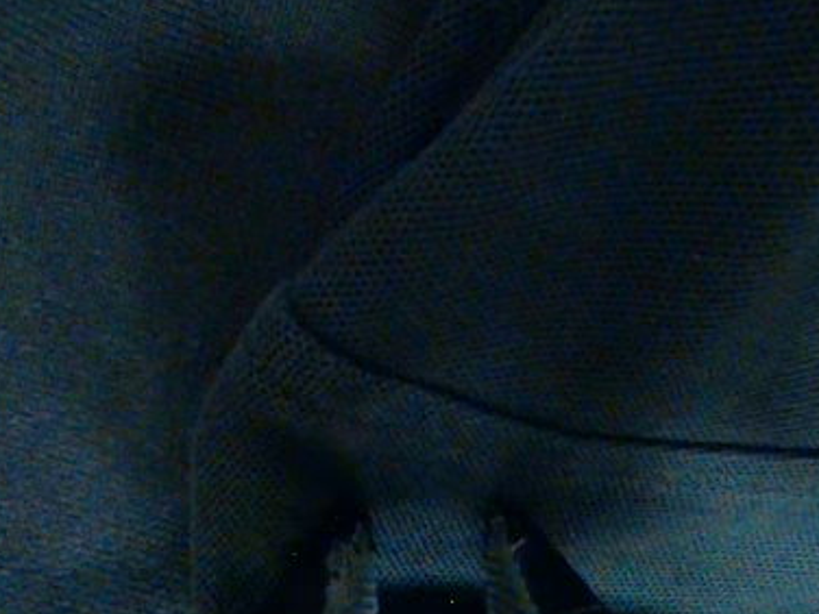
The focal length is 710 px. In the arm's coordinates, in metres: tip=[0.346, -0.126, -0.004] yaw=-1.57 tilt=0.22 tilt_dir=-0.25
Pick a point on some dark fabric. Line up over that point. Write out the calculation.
Dark fabric: pixel (428, 214)
Going straight down, the gripper lands at: (421, 533)
Gap right in the picture ~ 0.001 m
Gap up in the picture ~ 0.045 m
Picture right, in the arm's axes = (cos(yaw), sin(yaw)) = (cos(-1.57), sin(-1.57)) = (0.001, -1.000)
Picture up, in the arm's axes = (-sin(yaw), cos(yaw)) = (1.000, 0.001)
Move = gap right * picture right + gap up * picture up = 0.001 * (0.001, -1.000) + 0.045 * (1.000, 0.001) = (0.045, -0.001) m
New position = tip + move = (0.346, -0.126) + (0.045, -0.001) = (0.391, -0.127) m
Distance to move = sqrt(0.045**2 + (-0.001)**2) = 0.045 m
Lined up to begin with (within 0.02 m)? 0.045 >= 0.02, so no
